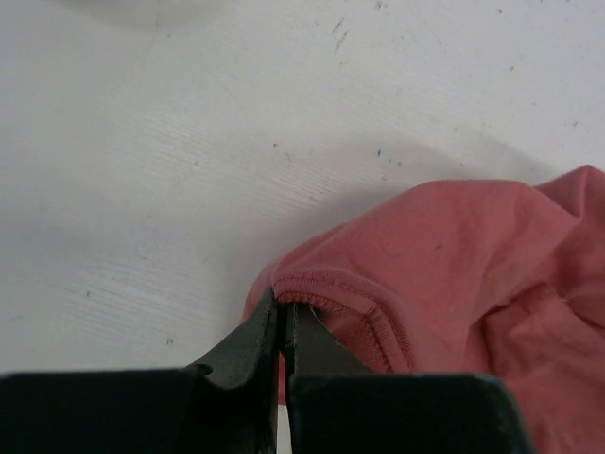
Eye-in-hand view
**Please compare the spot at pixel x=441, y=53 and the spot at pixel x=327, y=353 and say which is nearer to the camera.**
The closer one is the spot at pixel x=327, y=353.

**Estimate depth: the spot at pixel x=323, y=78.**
Looks like 26.4 cm.

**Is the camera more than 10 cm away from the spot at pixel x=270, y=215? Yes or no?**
Yes

